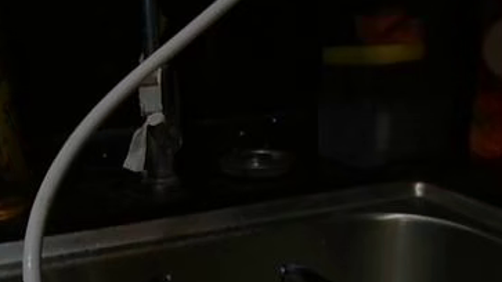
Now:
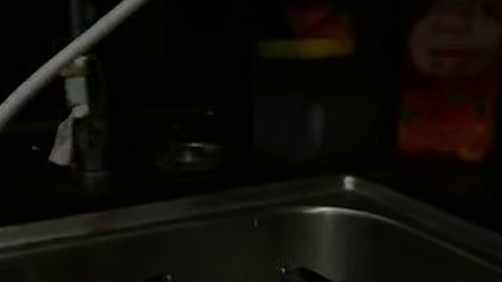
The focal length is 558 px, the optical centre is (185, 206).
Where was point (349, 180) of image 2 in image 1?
[419, 186]
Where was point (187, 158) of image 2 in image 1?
[254, 164]
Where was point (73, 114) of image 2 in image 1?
[148, 121]
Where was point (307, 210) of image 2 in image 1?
[376, 217]
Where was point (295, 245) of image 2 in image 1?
[365, 252]
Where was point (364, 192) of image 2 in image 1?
[435, 199]
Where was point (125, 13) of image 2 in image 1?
[205, 23]
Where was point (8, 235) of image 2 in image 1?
[85, 240]
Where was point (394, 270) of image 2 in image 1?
[470, 278]
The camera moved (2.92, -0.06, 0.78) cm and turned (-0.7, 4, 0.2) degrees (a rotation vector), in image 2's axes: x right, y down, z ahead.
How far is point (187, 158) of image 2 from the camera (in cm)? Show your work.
Same point in image 1: (254, 164)
Lens distortion: small
Corrected for the turn = (254, 164) rotated by (0.7, -4, -0.2) degrees = (215, 157)
Shift in x = 215 - 187 = 28 px
Pixels from centre = 215 - 185 = 30 px
Depth = (focal length * move right - pixels from centre * move ahead) / shift = (558 * 2.92 - 30 * 0.78) / 28 = (1629.36 - 23.4) / 28 = 1605.96 / 28 = 57.4 cm
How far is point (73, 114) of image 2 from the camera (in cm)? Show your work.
Same point in image 1: (148, 121)
Lens distortion: small
Corrected for the turn = (148, 121) rotated by (0.7, -4, -0.2) degrees = (108, 114)
Shift in x = 108 - 73 = 35 px
Pixels from centre = 108 - 185 = -77 px
Depth = (focal length * move right - pixels from centre * move ahead) / shift = (558 * 2.92 - (-77) * 0.78) / 35 = (1629.36 - (-60.06)) / 35 = 1689.42 / 35 = 48.3 cm
